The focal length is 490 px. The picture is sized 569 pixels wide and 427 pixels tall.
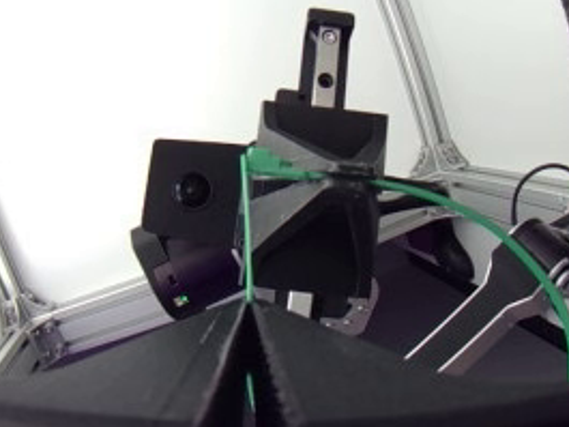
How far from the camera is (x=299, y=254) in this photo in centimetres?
17.0

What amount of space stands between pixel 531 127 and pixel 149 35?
0.57 m

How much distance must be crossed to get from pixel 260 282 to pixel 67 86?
0.64 meters

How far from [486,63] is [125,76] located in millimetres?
530

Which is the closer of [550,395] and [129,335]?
[550,395]

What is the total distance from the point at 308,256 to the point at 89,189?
24.84 inches

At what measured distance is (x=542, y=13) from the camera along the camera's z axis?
464 mm

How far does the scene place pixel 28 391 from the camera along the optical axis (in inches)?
1.67

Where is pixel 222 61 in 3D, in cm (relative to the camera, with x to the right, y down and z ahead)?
(-9.5, -23.6, 72.6)

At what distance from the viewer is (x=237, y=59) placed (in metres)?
0.73

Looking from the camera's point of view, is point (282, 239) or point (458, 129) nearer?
point (282, 239)

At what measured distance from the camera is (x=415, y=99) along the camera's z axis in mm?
785

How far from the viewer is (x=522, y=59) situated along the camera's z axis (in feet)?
1.74

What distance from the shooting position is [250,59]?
73.4 centimetres

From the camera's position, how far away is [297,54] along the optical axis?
749 mm

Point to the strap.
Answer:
(531, 258)

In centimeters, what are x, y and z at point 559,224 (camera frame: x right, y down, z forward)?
(29.6, 1.6, 46.7)

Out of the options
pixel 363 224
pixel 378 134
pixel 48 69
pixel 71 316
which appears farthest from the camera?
pixel 71 316
